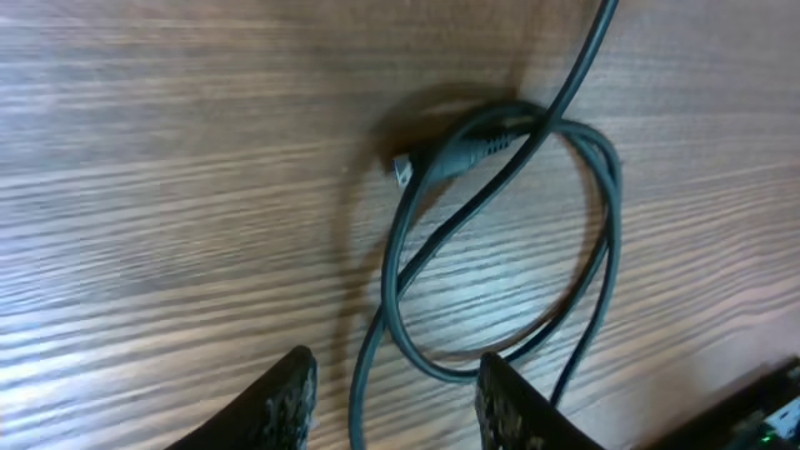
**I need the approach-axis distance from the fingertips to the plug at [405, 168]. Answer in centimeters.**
6.5 cm

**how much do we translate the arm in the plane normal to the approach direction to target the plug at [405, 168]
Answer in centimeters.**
right: 0.2 cm, up: 2.8 cm

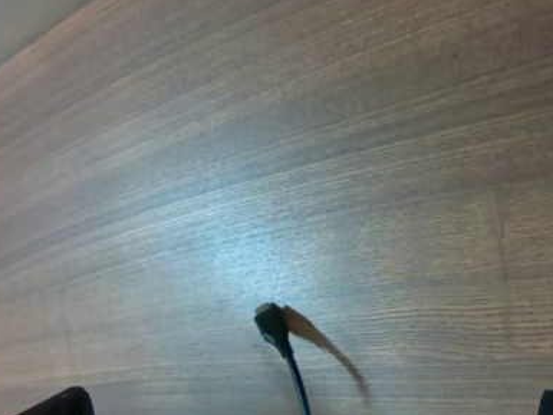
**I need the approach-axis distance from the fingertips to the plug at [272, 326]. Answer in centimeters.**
22.6 cm

